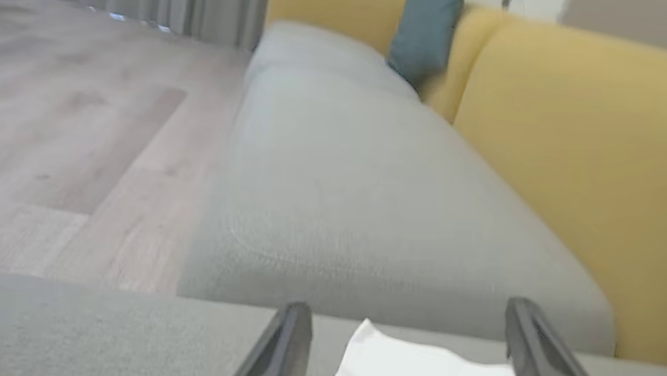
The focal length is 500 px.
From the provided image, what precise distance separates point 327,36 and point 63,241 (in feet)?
4.99

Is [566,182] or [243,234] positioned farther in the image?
[566,182]

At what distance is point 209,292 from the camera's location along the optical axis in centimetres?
55.1

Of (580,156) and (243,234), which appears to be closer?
(243,234)

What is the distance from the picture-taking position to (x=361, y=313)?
54.3 cm

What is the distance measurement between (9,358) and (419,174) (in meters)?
0.63

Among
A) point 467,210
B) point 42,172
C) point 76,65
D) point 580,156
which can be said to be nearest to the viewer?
point 467,210

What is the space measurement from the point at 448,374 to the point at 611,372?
18.5 centimetres

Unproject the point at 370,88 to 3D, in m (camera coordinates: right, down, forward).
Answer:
(0.109, -0.267, 1.439)

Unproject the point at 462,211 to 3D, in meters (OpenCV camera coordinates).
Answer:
(0.189, 0.032, 0.722)

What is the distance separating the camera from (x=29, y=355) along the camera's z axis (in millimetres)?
296

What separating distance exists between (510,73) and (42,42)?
2.04 meters

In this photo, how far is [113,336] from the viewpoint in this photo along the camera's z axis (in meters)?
0.33

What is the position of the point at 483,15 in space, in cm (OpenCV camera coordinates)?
(48.9, -55.3, 167.3)

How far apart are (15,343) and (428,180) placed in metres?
0.61

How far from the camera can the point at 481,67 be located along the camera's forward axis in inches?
58.24

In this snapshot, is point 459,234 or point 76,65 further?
point 76,65

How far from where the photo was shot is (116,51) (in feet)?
8.54

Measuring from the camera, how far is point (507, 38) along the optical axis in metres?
1.38

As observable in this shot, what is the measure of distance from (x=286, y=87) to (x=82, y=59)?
4.941 feet

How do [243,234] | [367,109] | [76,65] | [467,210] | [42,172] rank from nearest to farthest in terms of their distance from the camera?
[243,234], [467,210], [367,109], [42,172], [76,65]

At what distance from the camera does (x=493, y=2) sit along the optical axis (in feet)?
7.78

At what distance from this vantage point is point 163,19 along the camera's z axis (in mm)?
3509
